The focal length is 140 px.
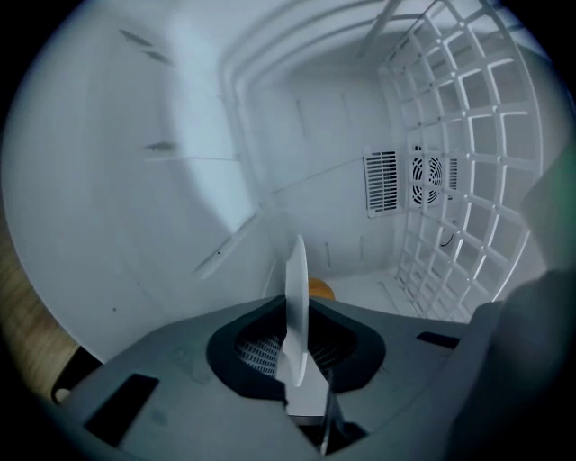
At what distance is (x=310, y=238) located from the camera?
212mm

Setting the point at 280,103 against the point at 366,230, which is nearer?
the point at 280,103

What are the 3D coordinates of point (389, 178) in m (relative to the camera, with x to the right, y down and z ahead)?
(0.147, -0.076, 0.169)

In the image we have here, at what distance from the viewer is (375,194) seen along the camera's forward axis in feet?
0.597

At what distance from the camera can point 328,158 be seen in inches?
6.32

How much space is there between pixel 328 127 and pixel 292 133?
0.156 ft

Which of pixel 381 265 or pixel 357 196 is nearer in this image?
pixel 357 196

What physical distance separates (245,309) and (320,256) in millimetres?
167

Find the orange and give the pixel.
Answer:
[321,289]

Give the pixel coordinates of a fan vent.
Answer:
(435, 174)

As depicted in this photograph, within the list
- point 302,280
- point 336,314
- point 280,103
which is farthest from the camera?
point 280,103

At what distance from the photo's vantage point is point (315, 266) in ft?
0.773

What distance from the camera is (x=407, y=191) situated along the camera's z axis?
0.538 ft

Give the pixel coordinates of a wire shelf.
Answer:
(459, 198)

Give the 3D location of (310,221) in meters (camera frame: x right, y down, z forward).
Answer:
(0.031, -0.013, 0.199)

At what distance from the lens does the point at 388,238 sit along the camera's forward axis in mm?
208

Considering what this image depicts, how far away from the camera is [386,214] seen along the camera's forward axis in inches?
7.58

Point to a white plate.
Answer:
[296, 286]

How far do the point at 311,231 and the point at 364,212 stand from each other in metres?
0.088

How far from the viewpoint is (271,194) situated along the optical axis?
7.13 inches

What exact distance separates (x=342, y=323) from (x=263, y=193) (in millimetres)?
167
